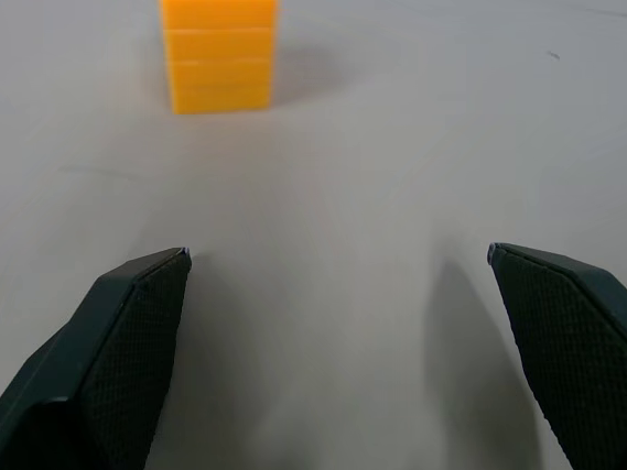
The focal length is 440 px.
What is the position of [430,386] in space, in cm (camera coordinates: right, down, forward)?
(2.5, 3.3, 9.3)

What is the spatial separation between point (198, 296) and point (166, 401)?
0.024 m

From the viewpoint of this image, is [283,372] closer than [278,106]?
Yes

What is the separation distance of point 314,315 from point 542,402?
48mm

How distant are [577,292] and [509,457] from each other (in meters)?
0.040

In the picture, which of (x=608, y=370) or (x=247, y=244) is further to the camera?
(x=247, y=244)

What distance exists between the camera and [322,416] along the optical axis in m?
0.088

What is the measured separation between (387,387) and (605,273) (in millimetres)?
47

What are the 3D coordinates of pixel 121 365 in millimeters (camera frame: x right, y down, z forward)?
(-29, 20, 64)

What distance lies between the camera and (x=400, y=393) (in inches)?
3.67

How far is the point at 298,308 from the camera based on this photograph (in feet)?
0.330

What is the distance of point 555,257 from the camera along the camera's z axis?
0.283 ft

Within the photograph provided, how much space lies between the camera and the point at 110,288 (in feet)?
0.229

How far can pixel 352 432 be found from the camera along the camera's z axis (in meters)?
0.087

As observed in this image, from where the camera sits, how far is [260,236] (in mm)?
111

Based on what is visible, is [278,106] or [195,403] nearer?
[195,403]

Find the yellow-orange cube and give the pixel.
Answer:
(222, 43)

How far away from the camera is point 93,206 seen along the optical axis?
11.1cm
